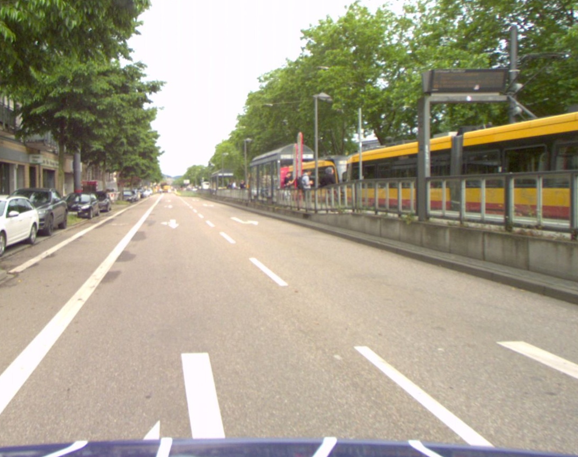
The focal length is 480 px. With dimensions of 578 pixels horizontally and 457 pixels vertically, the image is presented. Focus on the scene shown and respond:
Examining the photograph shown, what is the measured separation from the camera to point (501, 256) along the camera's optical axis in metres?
8.83

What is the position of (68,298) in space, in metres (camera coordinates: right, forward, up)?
(-3.51, 7.16, -1.14)

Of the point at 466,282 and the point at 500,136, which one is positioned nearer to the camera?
the point at 466,282

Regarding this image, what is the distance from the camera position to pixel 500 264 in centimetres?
887

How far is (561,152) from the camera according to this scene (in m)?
16.1

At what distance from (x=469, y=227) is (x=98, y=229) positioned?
47.4 feet

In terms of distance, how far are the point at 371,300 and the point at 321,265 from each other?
316 cm

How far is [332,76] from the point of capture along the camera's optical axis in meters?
41.7

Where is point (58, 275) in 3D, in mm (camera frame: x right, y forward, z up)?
(-4655, 9045, -979)

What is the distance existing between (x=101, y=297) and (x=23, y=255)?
6.06m

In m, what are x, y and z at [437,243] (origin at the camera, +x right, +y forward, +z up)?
(2.68, 10.47, -0.25)

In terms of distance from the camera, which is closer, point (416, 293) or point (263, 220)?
point (416, 293)

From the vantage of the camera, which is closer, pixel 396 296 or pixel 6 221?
pixel 396 296

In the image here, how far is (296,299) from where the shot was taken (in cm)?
743

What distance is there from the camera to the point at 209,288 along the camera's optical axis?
8.13 metres

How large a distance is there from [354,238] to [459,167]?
8.91 meters

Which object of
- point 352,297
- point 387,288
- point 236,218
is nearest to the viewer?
point 352,297

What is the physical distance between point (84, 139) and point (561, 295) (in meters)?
19.3

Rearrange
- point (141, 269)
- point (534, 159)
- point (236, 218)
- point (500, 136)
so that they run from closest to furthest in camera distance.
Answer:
point (141, 269) → point (500, 136) → point (534, 159) → point (236, 218)

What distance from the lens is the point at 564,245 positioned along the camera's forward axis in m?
7.93

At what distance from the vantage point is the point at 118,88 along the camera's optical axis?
20488 mm

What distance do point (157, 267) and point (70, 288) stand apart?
240 centimetres

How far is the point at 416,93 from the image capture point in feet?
116
